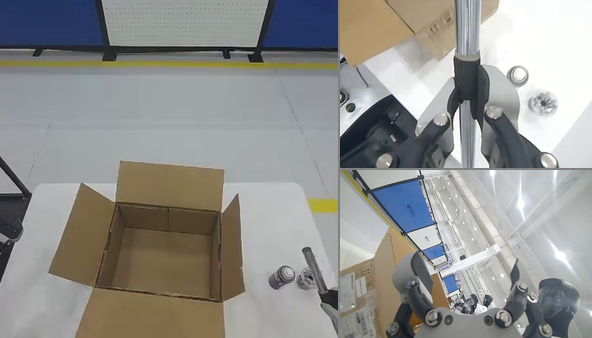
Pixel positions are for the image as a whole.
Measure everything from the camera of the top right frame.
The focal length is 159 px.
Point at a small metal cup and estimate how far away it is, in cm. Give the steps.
Pixel: (517, 76)
Opposite edges: (511, 67), (525, 83)
Size in pixels = √((525 − 511)² + (83 − 67)²) = 21 px
True size ≈ 4.4 cm
Distance from the camera = focal length × true size ÷ size in pixels = 159 × 4.4 ÷ 21 = 33.3 cm
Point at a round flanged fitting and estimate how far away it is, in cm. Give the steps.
Pixel: (543, 103)
Opposite edges: (534, 94), (553, 114)
Size in pixels = √((553 − 534)² + (114 − 94)²) = 28 px
True size ≈ 5.8 cm
Distance from the camera = focal length × true size ÷ size in pixels = 159 × 5.8 ÷ 28 = 32.9 cm
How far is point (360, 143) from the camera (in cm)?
75.3
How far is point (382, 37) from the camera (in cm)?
29.0
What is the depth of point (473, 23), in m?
0.10
